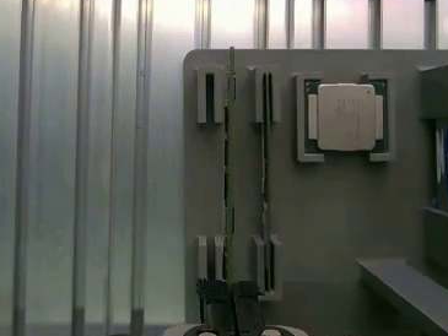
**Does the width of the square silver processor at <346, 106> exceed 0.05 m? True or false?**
False.

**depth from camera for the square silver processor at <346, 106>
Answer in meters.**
Depth: 0.309 m.

